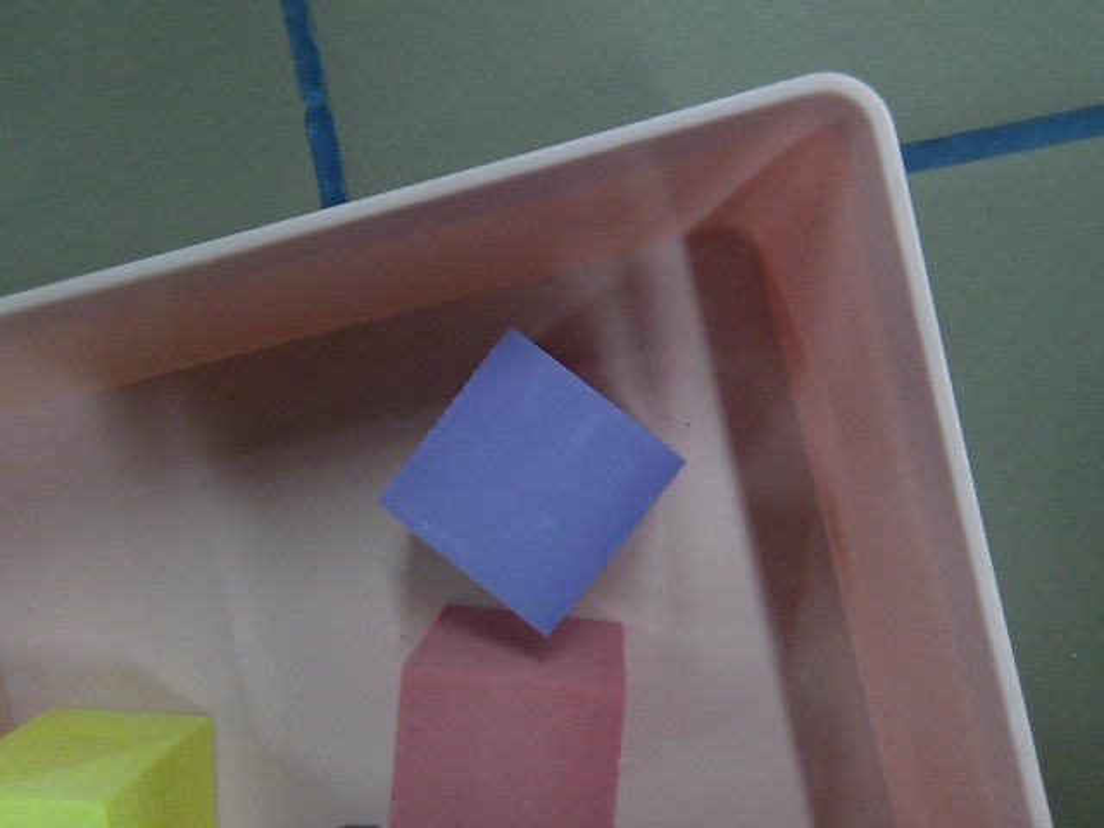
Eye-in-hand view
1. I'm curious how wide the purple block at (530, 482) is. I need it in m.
0.060m
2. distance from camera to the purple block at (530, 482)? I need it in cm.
22.0cm
